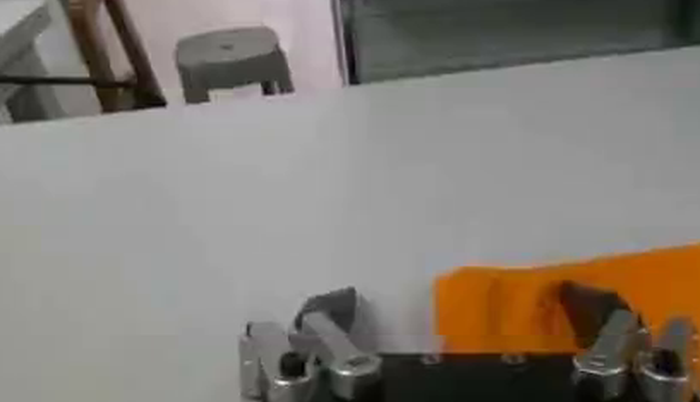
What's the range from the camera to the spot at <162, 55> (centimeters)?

Relative to the camera, the spot at <162, 55> sits at a depth of 167.6 cm.

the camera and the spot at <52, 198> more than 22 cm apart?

yes

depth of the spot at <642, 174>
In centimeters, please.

Relative to the camera, the spot at <642, 174> sits at a depth of 28.2 cm.

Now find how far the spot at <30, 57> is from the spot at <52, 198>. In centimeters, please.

Taking depth into account, the spot at <52, 198> and the spot at <30, 57> are 40.5 cm apart.

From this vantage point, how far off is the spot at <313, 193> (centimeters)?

The distance from the camera to the spot at <313, 193> is 30.3 cm.

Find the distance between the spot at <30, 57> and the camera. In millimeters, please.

Measured from the camera, the spot at <30, 57> is 654 mm away.

